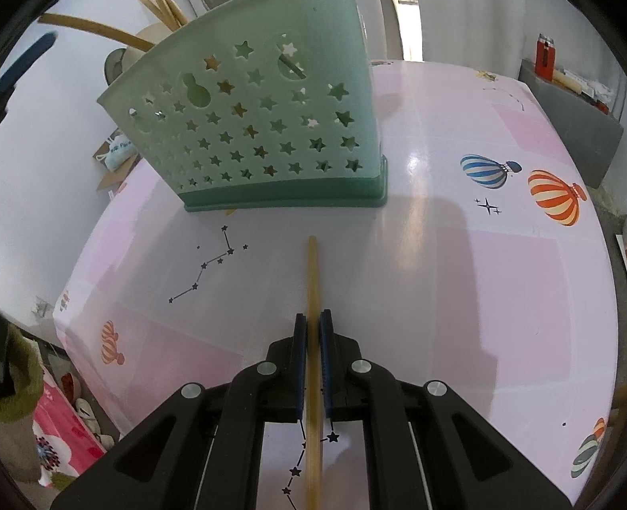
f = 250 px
Range to the holder at pixel (266, 129) (centimeters)? Leave out the unit. 12.0
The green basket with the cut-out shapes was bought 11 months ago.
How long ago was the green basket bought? 11 months ago
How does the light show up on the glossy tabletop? It leaves a bright reflected glare and soft shadows on the shiny surface.
depth from camera for the point at (313, 329)
(in centimeters) Leave out the unit. 12.2
For this image, is the camera closer to the pink table at pixel (473, 297) or not, when compared with the spot at pixel (313, 273)? True or false? True.
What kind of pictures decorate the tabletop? Hot air balloons and constellations
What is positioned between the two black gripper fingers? A thin wooden stick is between the gripper fingers.
What is the true 3D distance from the holder at pixel (266, 129) to the pink table at pixel (473, 297) (centimeters)? Leave out the unit. 14.4
